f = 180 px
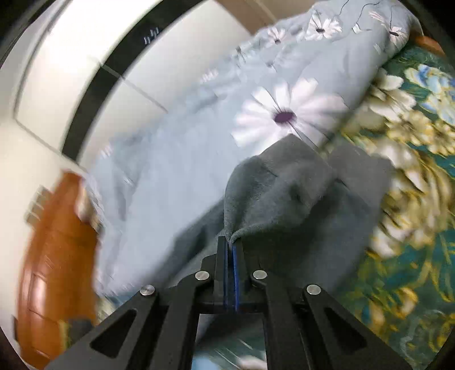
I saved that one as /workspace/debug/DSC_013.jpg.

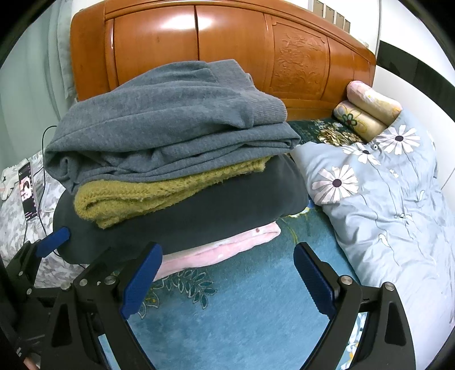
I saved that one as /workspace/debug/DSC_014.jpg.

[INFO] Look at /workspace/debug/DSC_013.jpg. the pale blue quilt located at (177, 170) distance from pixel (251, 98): 11.9 inches
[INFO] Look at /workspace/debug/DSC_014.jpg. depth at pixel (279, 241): 14.6 inches
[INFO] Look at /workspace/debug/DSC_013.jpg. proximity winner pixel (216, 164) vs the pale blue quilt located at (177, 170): pixel (216, 164)
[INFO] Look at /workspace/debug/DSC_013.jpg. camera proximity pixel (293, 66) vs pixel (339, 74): pixel (339, 74)
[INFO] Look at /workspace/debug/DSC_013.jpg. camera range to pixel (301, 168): 5.7 inches
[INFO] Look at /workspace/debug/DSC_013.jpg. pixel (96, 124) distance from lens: 51.4 inches
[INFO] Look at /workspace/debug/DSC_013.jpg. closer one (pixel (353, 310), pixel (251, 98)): pixel (353, 310)
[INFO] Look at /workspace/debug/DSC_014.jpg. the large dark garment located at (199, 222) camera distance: 7.5 inches
